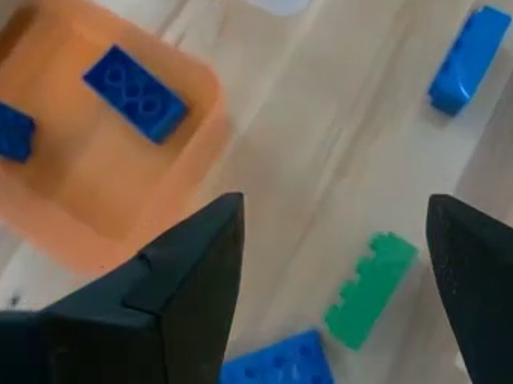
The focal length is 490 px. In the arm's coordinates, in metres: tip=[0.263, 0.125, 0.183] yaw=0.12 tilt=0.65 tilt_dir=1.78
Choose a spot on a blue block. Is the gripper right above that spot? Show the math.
Blue block: at (474, 47)
Going straight down, the gripper lands at: (340, 261)
Error right in the picture ~ 0.084 m
Error up in the picture ~ 0.124 m
Picture right, in the arm's axes = (cos(yaw), sin(yaw)) = (cos(0.12), sin(0.12)) = (0.993, 0.120)
Picture up, in the arm's axes = (-sin(yaw), cos(yaw)) = (-0.120, 0.993)
Move = error right * picture right + error up * picture up = 0.084 * (0.993, 0.120) + 0.124 * (-0.120, 0.993) = (0.069, 0.133) m
New position = tip + move = (0.263, 0.125) + (0.069, 0.133) = (0.332, 0.258) m
Length of the move = sqrt(0.069**2 + 0.133**2) = 0.150 m
Lined up (within 0.02 m)? 0.150 >= 0.02, so no
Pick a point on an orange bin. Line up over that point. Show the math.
Orange bin: at (11, 36)
Going straight down, the gripper lands at: (340, 261)
Error right in the picture ~ -0.229 m
Error up in the picture ~ 0.153 m
Picture right, in the arm's axes = (cos(yaw), sin(yaw)) = (cos(0.12), sin(0.12)) = (0.993, 0.120)
Picture up, in the arm's axes = (-sin(yaw), cos(yaw)) = (-0.120, 0.993)
Move = error right * picture right + error up * picture up = -0.229 * (0.993, 0.120) + 0.153 * (-0.120, 0.993) = (-0.246, 0.124) m
New position = tip + move = (0.263, 0.125) + (-0.246, 0.124) = (0.017, 0.249) m
Length of the move = sqrt((-0.246)**2 + 0.124**2) = 0.275 m
Lined up before moving (within 0.02 m)? 0.275 >= 0.02, so no
